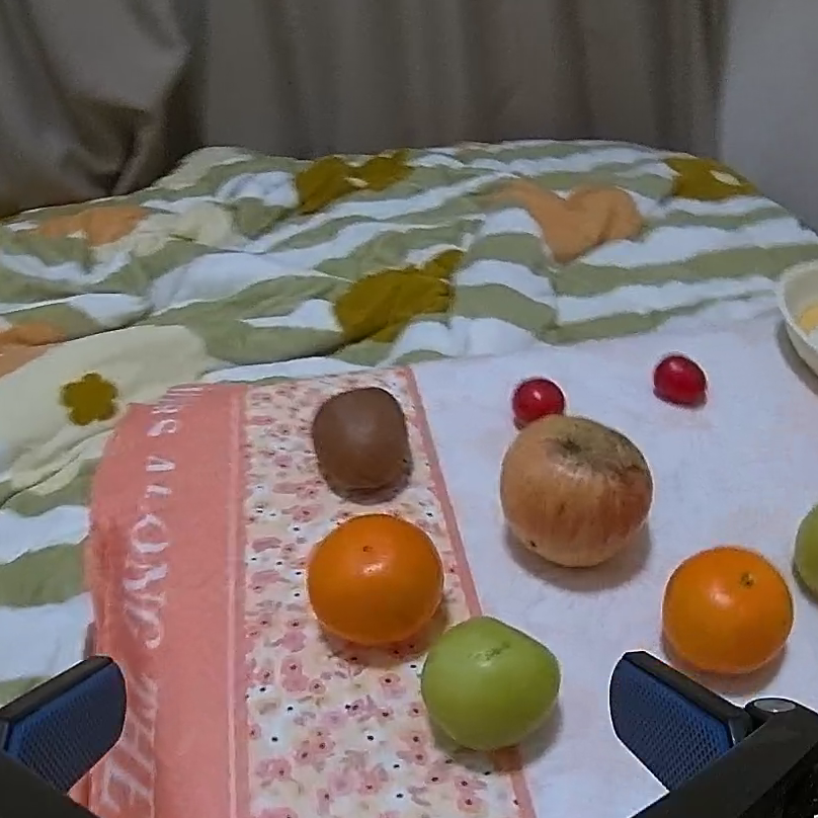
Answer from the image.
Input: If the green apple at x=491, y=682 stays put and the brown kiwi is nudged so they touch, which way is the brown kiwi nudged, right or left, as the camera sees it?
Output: Right.
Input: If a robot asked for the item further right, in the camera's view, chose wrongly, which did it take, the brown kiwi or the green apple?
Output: The brown kiwi.
